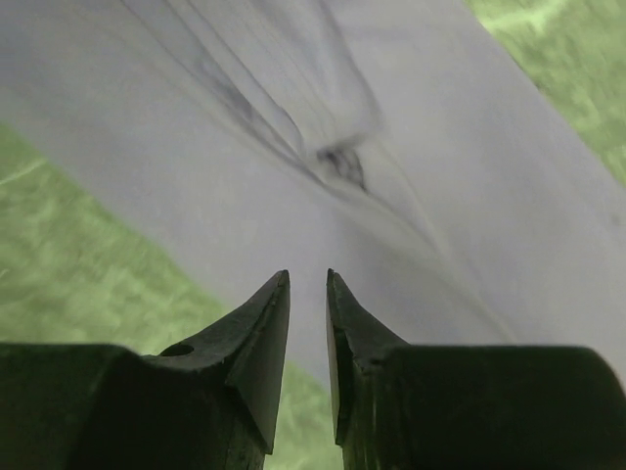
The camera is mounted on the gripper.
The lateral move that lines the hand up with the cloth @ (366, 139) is 0.03 meters to the right.
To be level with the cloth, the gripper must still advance 0.10 meters.
